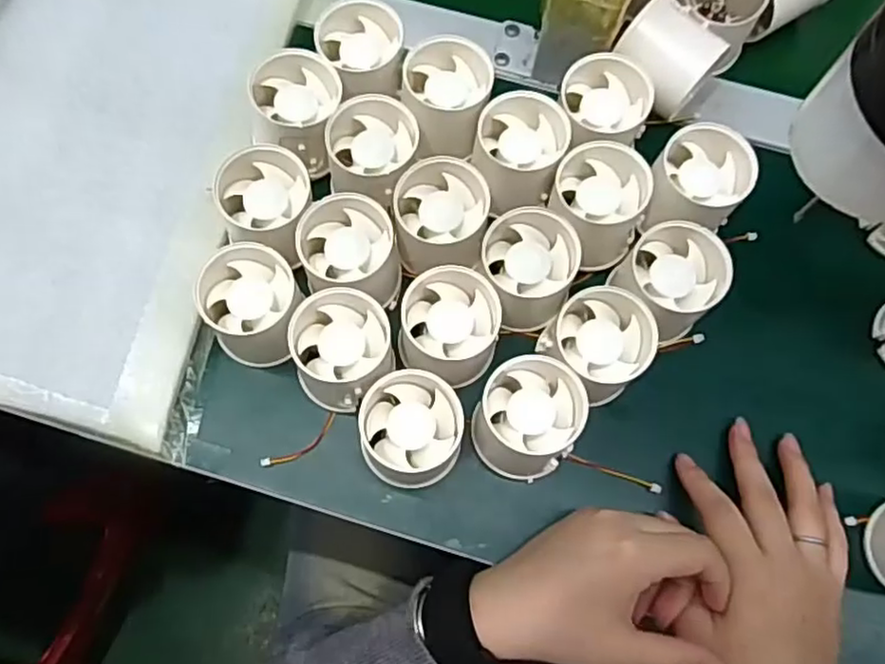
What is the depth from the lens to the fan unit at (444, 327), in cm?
36.1
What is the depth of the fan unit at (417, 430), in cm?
35.5
